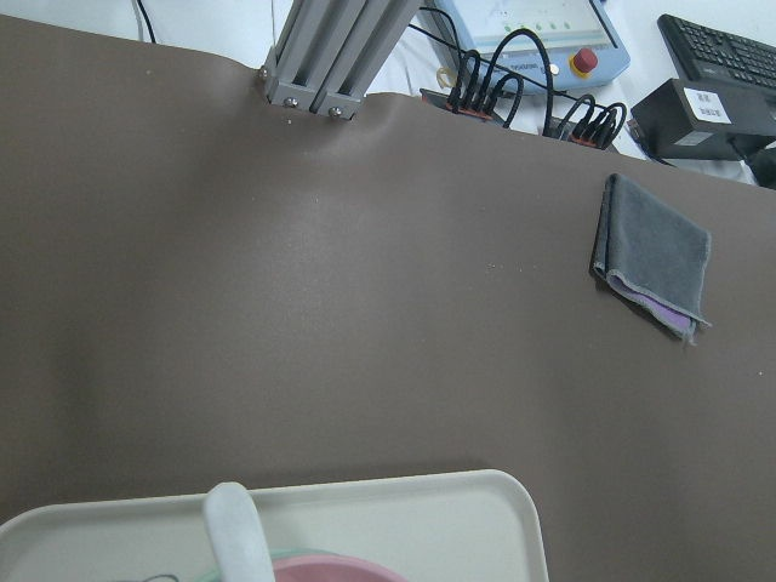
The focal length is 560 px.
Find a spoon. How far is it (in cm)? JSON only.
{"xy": [233, 521], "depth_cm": 21.2}
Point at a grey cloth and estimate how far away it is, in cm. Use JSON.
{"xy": [650, 257], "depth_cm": 51.5}
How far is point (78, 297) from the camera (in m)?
0.299
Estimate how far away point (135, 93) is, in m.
0.352
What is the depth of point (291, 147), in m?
0.391
